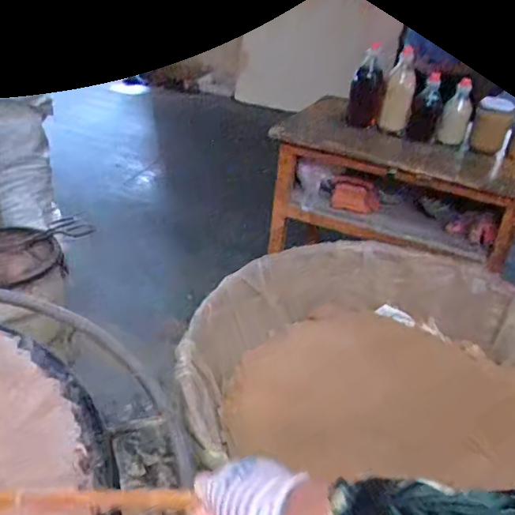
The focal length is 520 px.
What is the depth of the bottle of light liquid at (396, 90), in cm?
121.0
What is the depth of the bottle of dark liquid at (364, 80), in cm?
122.3
